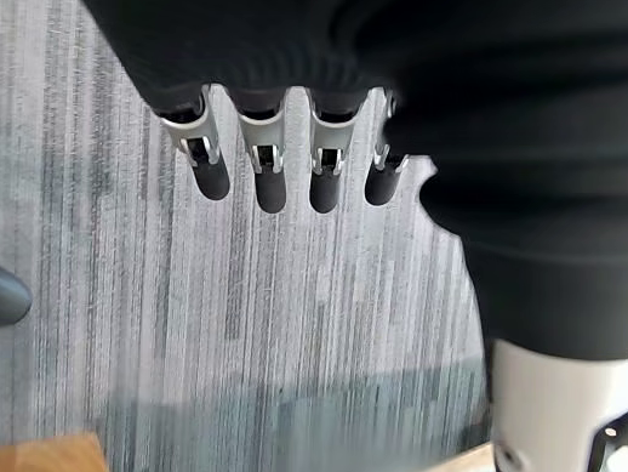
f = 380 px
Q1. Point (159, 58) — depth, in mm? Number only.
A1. 75

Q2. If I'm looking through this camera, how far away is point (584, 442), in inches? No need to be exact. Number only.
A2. 3

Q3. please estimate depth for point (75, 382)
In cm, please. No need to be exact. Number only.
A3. 47

